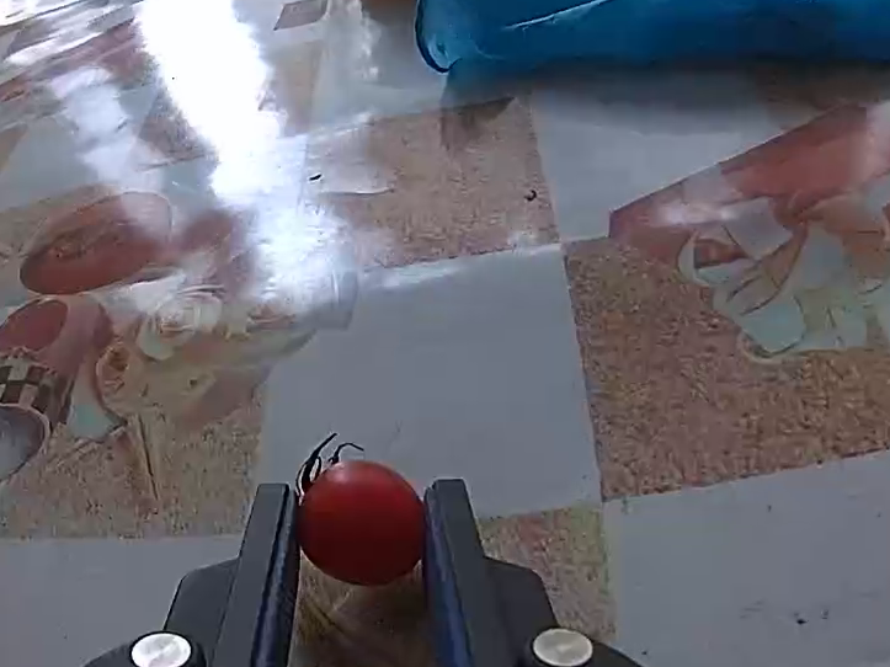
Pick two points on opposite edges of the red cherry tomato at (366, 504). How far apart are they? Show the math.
Actual size ≈ 2.0 cm
Edge pixels: (321, 571), (391, 468)
Size in pixels = √((391 − 321)² + (571 − 468)²) = 125 px
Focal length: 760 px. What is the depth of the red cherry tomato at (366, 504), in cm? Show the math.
Depth = focal length × actual size ÷ size in pixels = 760 × 2.0 ÷ 125 = 12.2 cm
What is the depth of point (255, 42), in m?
0.283
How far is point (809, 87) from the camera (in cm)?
18.2
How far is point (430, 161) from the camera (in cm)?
20.1
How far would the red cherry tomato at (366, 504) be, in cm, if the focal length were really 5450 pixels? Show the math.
Depth = focal length × actual size ÷ size in pixels = 5450 × 2.0 ÷ 125 = 87.2 cm
